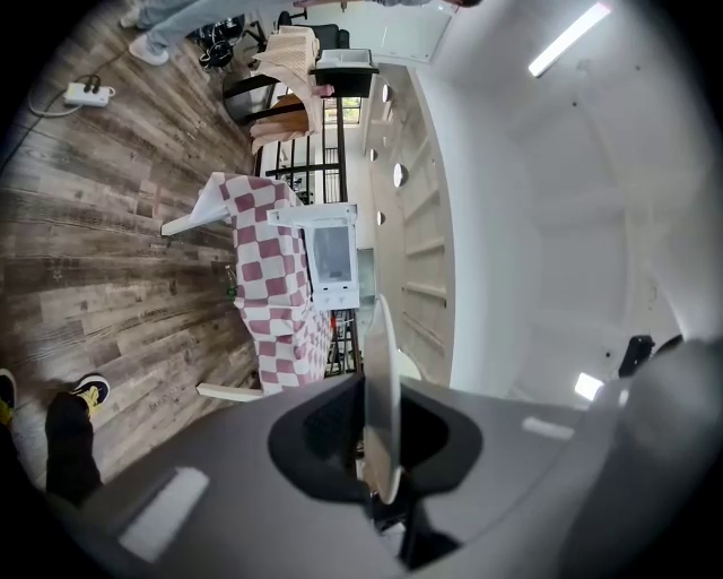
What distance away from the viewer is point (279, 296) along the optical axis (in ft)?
2.112

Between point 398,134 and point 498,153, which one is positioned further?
point 398,134

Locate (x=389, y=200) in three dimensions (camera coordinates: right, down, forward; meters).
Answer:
(0.905, -3.164, 5.649)

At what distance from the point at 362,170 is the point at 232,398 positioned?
676.3 cm

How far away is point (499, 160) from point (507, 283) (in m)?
1.827

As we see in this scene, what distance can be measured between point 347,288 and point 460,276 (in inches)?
63.06

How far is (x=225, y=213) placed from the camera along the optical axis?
603mm

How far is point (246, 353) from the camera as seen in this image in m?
1.372

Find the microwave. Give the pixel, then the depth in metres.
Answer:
(330, 258), 0.887 metres

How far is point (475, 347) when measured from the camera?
2.032 metres

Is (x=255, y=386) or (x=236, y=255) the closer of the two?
(x=236, y=255)

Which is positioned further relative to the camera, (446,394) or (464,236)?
(464,236)

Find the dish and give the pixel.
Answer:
(383,390)

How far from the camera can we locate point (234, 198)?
0.561 meters

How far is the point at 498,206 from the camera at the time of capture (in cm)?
181.8

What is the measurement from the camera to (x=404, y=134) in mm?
3955

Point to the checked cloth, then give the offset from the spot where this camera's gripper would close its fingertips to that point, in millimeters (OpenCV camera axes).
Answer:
(269, 288), offset (-389, -54, 526)

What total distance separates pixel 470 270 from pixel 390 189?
16.500 feet

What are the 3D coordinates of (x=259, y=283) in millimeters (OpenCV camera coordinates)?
(-425, -24, 629)

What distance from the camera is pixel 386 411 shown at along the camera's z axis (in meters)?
0.082
